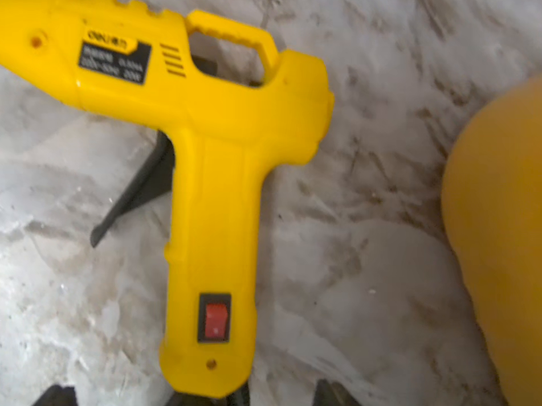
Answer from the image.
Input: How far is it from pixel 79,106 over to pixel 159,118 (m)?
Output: 0.025
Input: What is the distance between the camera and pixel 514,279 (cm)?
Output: 13.7
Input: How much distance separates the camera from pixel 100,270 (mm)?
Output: 131
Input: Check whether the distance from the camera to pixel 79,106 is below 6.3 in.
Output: Yes.
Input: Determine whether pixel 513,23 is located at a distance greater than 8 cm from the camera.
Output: Yes.
